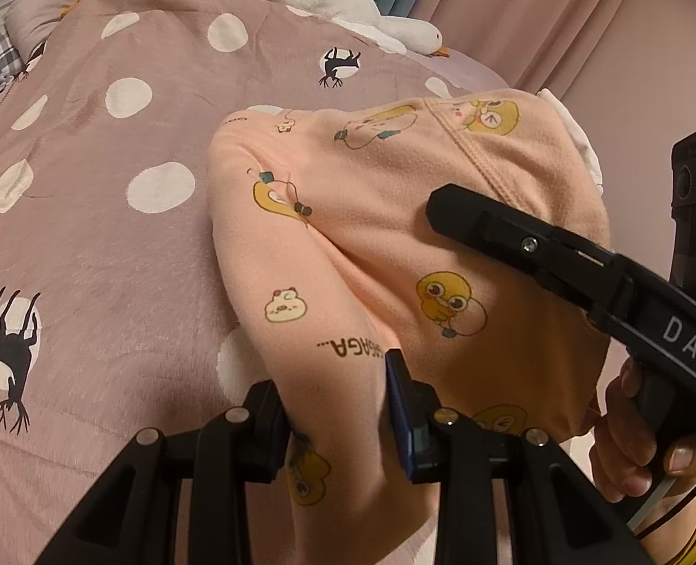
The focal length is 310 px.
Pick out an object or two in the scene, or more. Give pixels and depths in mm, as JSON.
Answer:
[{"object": "small peach garment", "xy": [395, 234], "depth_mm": 106}, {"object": "pink spotted bedspread", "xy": [95, 234], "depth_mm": 178}]

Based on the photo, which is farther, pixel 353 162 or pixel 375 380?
pixel 353 162

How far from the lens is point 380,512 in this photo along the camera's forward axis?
77 mm

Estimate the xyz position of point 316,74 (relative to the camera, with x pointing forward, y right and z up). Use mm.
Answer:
(401, -49, 328)

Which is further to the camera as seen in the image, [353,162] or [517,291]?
[353,162]

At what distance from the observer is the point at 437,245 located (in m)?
0.100

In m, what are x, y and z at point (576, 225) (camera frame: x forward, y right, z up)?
(0.082, 0.077, 0.019)

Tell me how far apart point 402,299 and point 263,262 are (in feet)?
0.167

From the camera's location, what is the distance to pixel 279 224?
4.24 inches

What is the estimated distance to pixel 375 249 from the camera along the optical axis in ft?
0.359

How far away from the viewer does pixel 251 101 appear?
34.8 centimetres

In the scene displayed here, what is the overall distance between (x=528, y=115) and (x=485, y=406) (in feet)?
0.375

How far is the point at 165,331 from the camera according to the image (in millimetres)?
166

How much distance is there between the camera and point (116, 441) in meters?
0.117

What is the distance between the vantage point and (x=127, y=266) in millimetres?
178

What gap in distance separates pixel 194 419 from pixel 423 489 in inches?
5.00

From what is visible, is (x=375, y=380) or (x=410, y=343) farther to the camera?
(x=410, y=343)

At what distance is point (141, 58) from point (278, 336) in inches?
17.44
